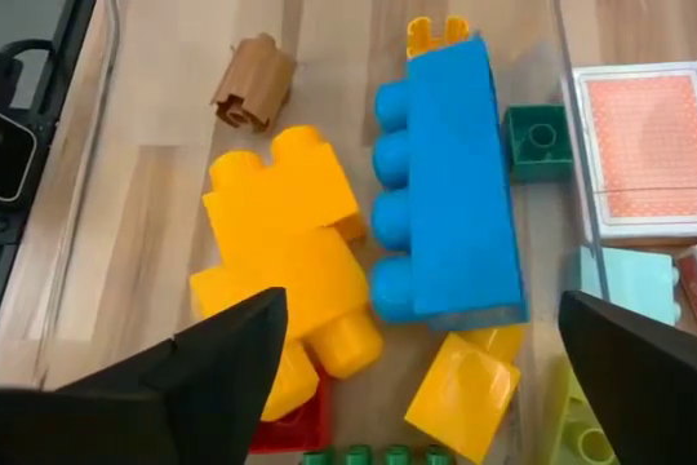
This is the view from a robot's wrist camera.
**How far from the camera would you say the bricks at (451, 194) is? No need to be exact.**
16 cm.

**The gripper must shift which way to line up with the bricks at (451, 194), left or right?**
Right.

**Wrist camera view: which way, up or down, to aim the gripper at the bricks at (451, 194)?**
Up.

